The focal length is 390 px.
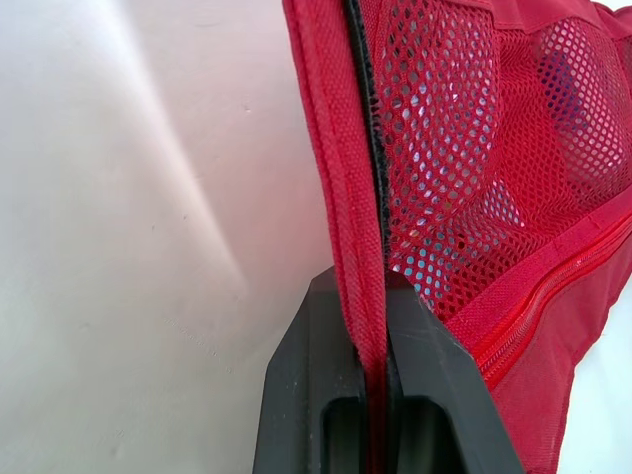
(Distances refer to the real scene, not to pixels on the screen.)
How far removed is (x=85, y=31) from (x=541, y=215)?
0.521ft

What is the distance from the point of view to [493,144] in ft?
0.440

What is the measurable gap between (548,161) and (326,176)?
144mm

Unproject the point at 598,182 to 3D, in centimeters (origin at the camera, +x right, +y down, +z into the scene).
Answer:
(12.7, -2.5, 17.4)

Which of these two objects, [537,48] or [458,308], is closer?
[458,308]

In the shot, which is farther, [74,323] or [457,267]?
[457,267]

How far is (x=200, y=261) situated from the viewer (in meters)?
0.090

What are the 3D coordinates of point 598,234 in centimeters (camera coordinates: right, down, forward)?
(12.1, -0.1, 16.5)

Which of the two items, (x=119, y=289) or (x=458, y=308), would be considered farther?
(x=458, y=308)

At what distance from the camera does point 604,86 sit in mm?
177

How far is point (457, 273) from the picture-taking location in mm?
113

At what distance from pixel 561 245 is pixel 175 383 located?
145 millimetres

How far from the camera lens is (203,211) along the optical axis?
0.092m

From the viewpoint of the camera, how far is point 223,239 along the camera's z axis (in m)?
0.093

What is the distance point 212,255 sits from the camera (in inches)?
3.59

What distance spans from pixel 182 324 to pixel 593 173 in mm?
183

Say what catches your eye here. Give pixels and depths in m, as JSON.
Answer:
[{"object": "red hem", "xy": [336, 147], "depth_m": 0.060}]

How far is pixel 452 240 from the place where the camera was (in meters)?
0.116
